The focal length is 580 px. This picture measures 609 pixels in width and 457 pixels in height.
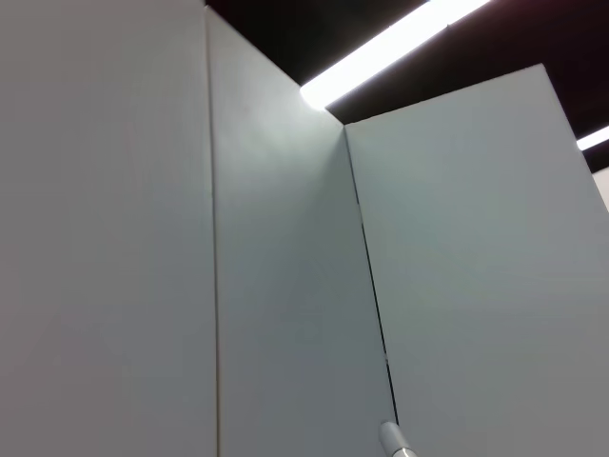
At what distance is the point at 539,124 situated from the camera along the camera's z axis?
40.07 inches

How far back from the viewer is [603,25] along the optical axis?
8.942 ft

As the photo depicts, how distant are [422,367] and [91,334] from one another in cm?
57.1

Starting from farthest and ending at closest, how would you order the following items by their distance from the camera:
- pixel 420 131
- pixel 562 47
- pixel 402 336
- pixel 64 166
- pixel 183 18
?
pixel 562 47 → pixel 420 131 → pixel 402 336 → pixel 183 18 → pixel 64 166

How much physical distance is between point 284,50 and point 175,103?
2579 mm

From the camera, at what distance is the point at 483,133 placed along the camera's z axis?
1052 mm

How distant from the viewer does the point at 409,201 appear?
3.461 ft

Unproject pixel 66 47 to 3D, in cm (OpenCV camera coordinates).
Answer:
(-23.9, -18.9, 60.3)

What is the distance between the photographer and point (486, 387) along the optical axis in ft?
2.83

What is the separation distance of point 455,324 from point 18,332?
0.67 metres

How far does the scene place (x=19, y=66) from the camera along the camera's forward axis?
542mm

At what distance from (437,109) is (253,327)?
63.9 centimetres

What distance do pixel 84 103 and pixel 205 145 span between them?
0.600 ft

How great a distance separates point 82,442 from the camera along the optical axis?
1.499ft

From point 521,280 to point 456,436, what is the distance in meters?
0.26

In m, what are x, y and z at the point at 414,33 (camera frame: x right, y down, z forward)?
(0.532, -0.904, 2.677)

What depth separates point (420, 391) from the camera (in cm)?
90.0

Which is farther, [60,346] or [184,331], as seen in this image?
[184,331]

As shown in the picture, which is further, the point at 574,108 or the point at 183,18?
the point at 574,108

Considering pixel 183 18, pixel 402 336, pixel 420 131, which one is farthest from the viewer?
pixel 420 131

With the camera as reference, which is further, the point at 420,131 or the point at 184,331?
the point at 420,131

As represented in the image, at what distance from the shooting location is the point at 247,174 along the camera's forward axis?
0.81 m

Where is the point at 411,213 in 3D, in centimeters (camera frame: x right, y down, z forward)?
(20.3, -3.1, 104.2)
